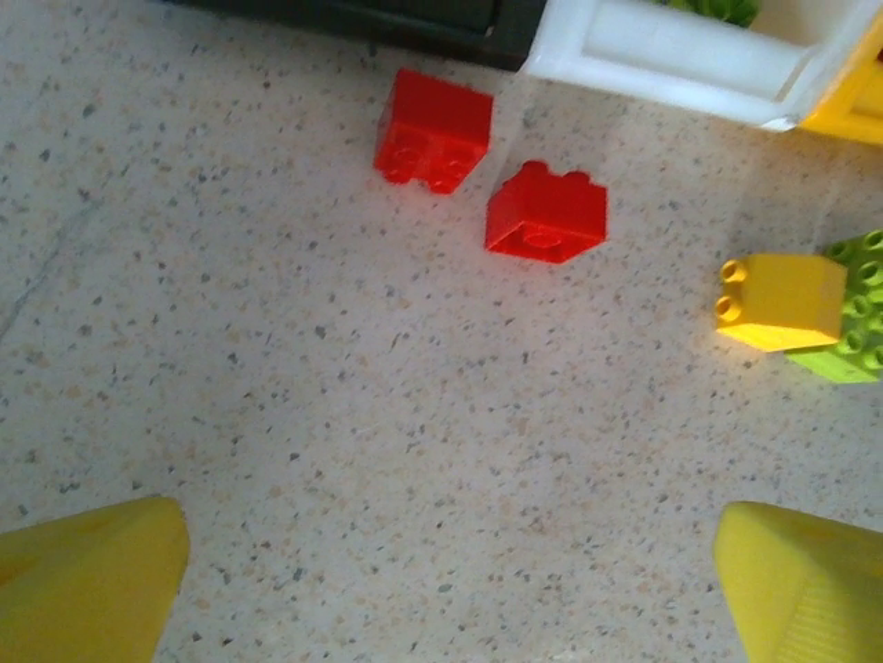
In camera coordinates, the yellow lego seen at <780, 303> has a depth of 20.6cm.
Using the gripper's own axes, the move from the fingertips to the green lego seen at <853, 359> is 16.5cm to the right, 3.6cm down and 12.4cm forward.
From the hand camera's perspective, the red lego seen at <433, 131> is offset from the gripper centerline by 5.3cm up.
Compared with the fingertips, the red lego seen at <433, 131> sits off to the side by 0.6cm to the left.
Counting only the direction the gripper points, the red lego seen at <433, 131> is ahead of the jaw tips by 10.5cm.
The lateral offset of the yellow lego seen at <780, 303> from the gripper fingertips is 12.8cm to the right.
